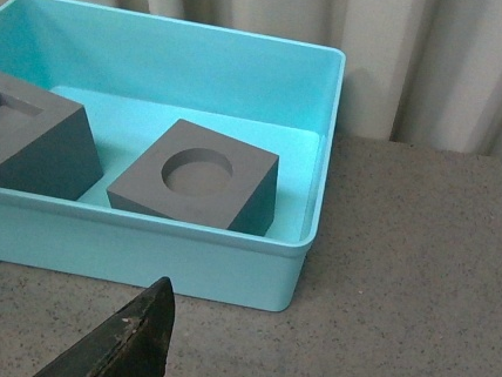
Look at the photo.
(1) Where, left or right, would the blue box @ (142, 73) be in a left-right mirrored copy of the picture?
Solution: Right
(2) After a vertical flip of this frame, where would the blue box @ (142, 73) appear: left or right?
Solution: Left
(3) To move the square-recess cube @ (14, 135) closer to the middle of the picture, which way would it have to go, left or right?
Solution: Right
